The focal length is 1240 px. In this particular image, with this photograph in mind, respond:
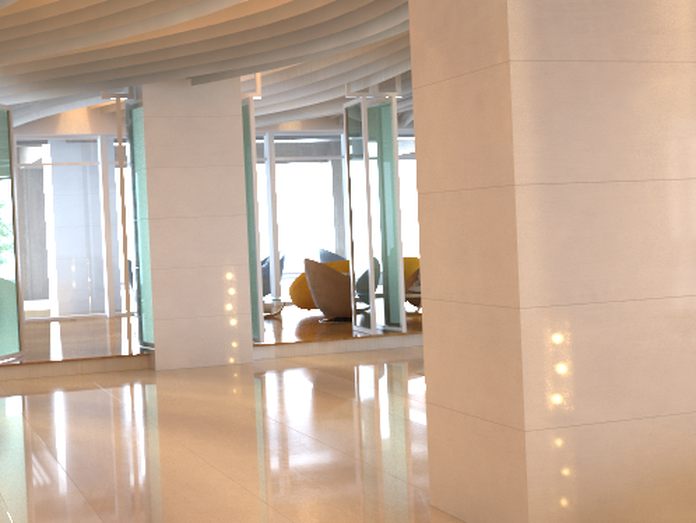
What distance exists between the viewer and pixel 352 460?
899 cm

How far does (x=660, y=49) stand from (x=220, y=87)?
963 cm

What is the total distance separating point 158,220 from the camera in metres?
15.3

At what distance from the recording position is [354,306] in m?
17.5

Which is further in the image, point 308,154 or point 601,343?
point 308,154

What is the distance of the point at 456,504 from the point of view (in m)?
7.12

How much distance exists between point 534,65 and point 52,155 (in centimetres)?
1728

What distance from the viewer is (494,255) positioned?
6506 millimetres

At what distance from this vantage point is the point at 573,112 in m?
6.36

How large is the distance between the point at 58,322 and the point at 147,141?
746 centimetres

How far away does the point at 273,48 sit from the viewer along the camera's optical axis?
42.9ft

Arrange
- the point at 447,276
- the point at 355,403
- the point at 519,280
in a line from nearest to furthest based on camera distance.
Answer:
the point at 519,280 < the point at 447,276 < the point at 355,403

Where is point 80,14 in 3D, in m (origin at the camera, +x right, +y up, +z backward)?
(-2.46, 2.27, -11.39)

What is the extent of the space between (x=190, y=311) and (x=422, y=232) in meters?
8.47

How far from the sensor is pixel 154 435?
1048cm

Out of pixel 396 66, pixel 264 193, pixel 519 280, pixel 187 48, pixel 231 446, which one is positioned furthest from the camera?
pixel 264 193

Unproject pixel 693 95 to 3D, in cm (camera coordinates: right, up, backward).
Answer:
(185, 89, -661)

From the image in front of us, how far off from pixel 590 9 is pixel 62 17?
21.6 ft

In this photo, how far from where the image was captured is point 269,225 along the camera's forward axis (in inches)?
936

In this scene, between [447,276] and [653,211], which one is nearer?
[653,211]

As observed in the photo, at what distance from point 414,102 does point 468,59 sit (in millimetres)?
778

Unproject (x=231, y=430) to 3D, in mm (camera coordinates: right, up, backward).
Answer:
(-995, -1435, -10591)

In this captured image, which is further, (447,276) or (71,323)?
(71,323)
